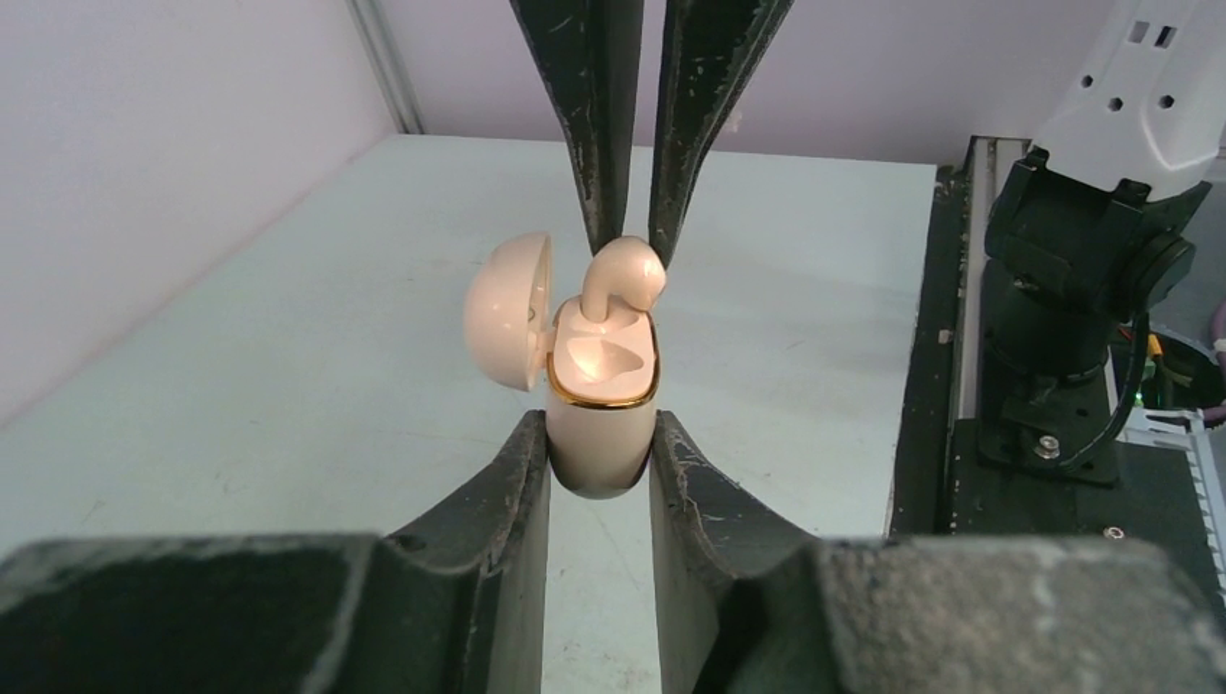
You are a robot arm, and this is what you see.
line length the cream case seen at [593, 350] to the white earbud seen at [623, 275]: 2 cm
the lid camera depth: 11 cm
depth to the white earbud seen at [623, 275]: 14 cm
